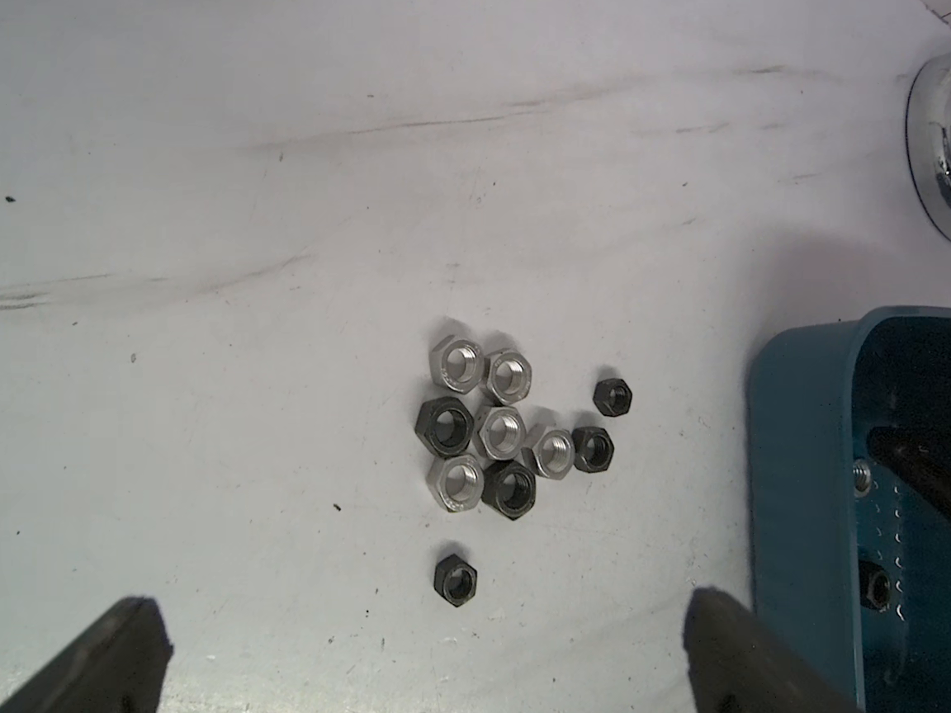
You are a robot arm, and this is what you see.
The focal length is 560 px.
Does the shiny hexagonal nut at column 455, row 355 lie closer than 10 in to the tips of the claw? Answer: yes
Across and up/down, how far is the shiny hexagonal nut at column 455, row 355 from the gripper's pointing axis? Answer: The sideways and vertical offset from the gripper's axis to the shiny hexagonal nut at column 455, row 355 is 2.6 cm right and 5.5 cm down.
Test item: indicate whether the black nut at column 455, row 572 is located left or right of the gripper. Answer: To grasp the black nut at column 455, row 572, the jaws have to slide right.
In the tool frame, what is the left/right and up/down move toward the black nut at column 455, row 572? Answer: To line the gripper up with the black nut at column 455, row 572 in its own frame, it should move 2.5 cm right and 13.1 cm down.
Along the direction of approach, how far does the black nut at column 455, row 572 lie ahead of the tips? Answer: Only counting the approach direction, the black nut at column 455, row 572 is forward of the fingertip plane by 11.2 cm.
